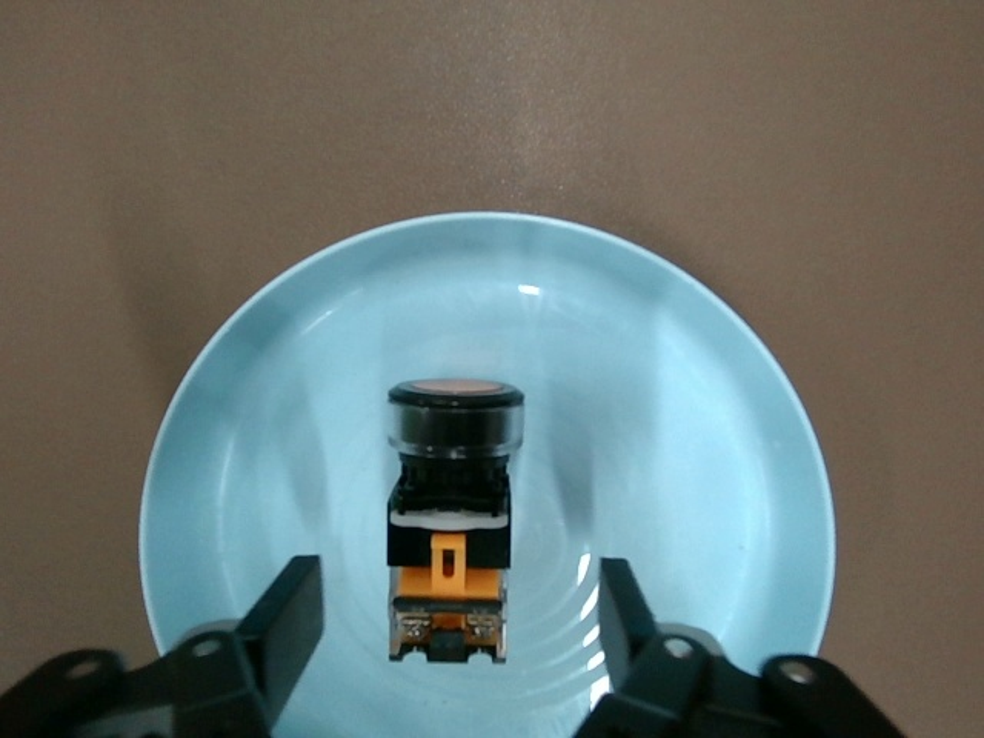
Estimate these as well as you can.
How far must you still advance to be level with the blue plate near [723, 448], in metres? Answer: Moving straight along its axis, the tool tip reaches the level of the blue plate near [723, 448] after 0.007 metres.
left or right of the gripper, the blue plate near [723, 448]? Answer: Relative to the gripper, the blue plate near [723, 448] is on the right.
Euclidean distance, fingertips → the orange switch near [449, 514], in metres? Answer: The gap from the gripper tips to the orange switch near [449, 514] is around 0.040 metres.
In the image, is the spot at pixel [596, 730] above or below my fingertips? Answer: The spot at pixel [596, 730] appears below the fingertips in the image.
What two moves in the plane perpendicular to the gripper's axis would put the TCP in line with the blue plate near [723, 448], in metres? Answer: To center the blue plate near [723, 448] on the tool axis, the gripper moves 0.074 metres right and 0.041 metres up.
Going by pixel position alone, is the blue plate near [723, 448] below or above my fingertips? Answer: The blue plate near [723, 448] appears above the fingertips in the shot.
